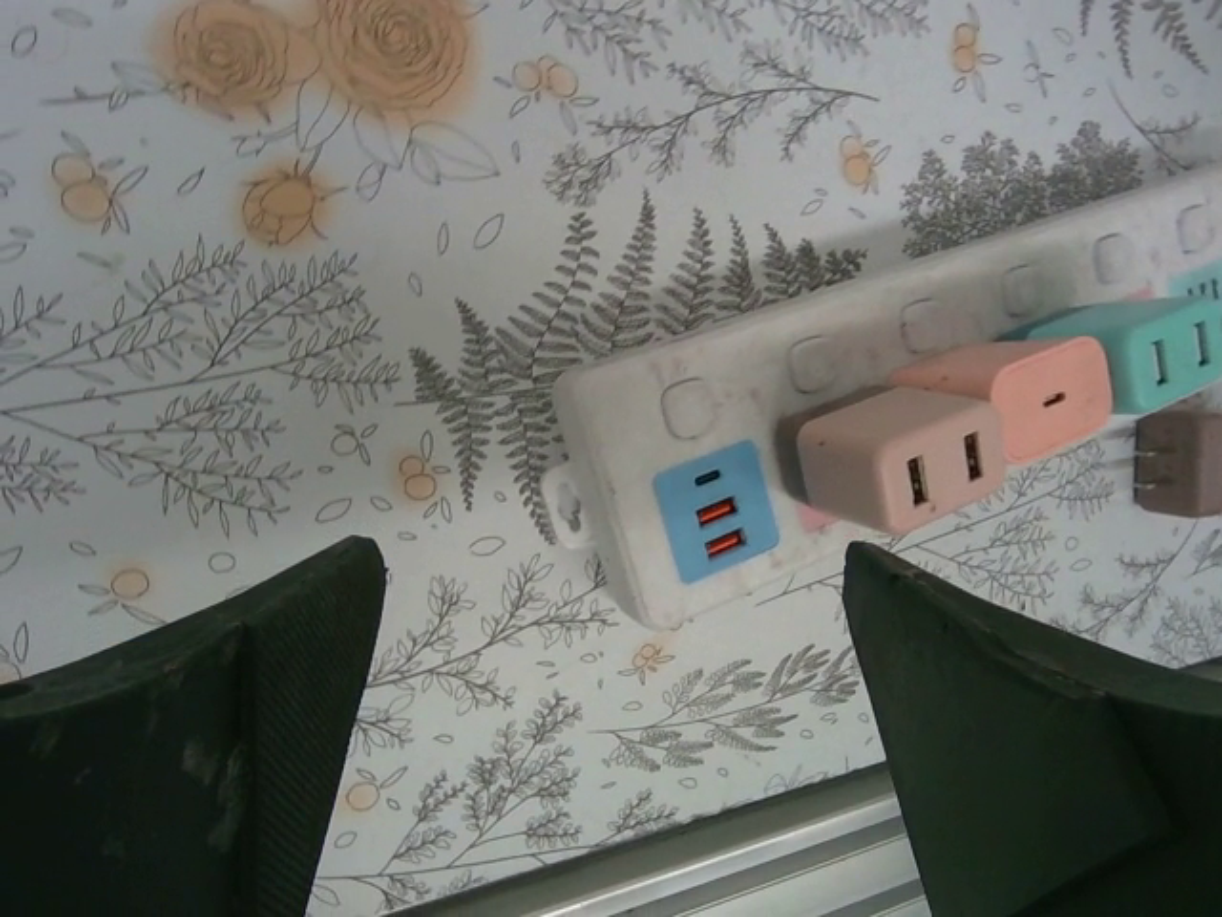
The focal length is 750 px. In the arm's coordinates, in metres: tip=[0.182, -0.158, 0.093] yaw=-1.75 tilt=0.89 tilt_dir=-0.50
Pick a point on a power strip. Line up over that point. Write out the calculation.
Power strip: pixel (764, 363)
Spot straight below the gripper: (515, 511)
Gap right in the picture ≈ 0.065 m
Gap up in the picture ≈ 0.043 m
Picture right, in the arm's axes = (cos(yaw), sin(yaw)) = (cos(-1.75), sin(-1.75)) = (-0.178, -0.984)
Picture up, in the arm's axes = (-sin(yaw), cos(yaw)) = (0.984, -0.178)
Move = gap right · picture right + gap up · picture up = 0.065 · (-0.178, -0.984) + 0.043 · (0.984, -0.178) = (0.031, -0.072) m
Goal = tip + move = (0.182, -0.158) + (0.031, -0.072) = (0.213, -0.230) m
Distance to move = √(0.031² + (-0.072)²) = 0.078 m
Lined up to begin with (within 0.02 m)? 0.078 ≥ 0.02, so no
